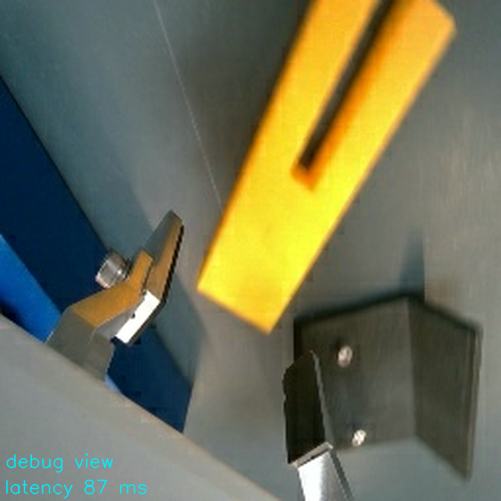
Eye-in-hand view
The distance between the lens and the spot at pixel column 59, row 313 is 158 millimetres.
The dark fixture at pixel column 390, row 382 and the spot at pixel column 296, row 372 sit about 105 millimetres from each other.
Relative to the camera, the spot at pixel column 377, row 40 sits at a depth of 138 millimetres.
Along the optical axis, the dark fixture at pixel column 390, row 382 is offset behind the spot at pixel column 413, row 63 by 101 millimetres.
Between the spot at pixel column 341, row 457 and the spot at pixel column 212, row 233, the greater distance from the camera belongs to the spot at pixel column 341, row 457.
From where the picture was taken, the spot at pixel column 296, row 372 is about 163 millimetres away.
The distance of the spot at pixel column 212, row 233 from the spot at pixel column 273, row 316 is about 54 millimetres.
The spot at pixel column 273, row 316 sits 189 millimetres from the camera.
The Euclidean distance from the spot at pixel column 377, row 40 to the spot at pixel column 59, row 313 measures 186 millimetres.
